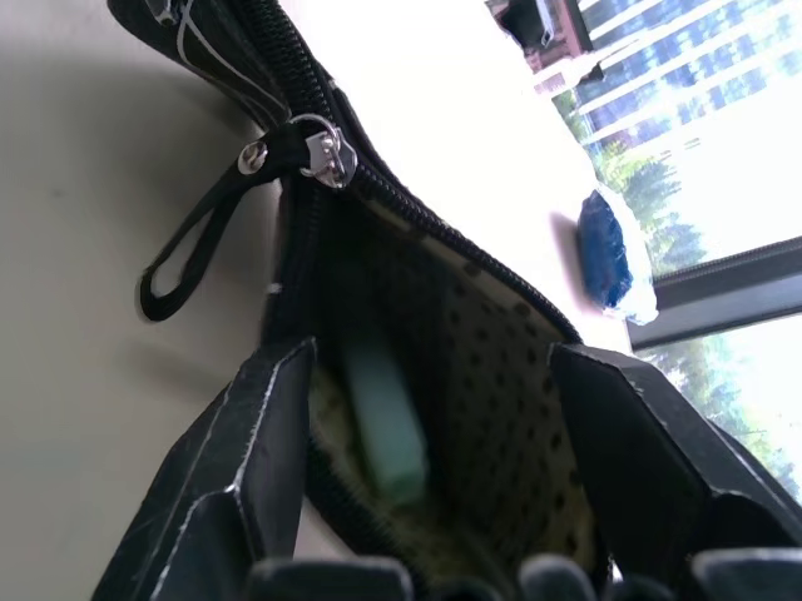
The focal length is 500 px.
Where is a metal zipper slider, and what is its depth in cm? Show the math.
Location: (332, 157)
Edges: (318, 116), (334, 188)
Size in the image = √((334 - 318)² + (188 - 116)²) = 74 px
Actual size ≈ 1.6 cm
Distance from the camera = focal length × actual size / size in the image = 500 × 1.6 / 74 = 10.8 cm
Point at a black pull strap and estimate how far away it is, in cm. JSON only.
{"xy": [288, 153], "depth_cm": 10.8}
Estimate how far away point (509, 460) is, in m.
0.130
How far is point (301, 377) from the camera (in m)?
0.088
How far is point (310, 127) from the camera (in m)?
0.108
